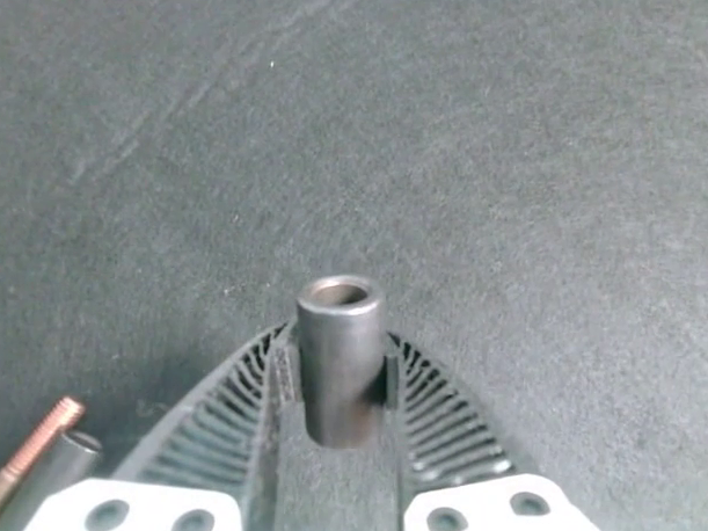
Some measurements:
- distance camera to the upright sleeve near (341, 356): 4.6 inches
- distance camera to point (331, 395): 4.8 inches
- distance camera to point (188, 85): 9.2 inches
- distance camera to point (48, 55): 9.2 inches
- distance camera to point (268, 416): 3.9 inches
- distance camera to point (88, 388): 7.7 inches
